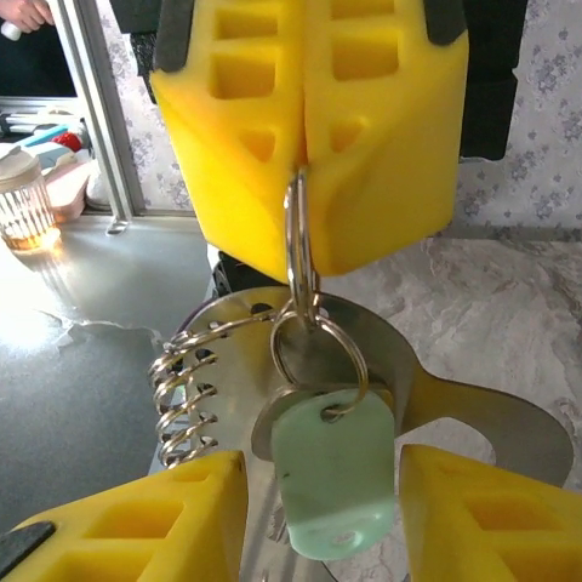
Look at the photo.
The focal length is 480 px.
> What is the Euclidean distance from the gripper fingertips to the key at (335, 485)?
Approx. 0.8 centimetres.
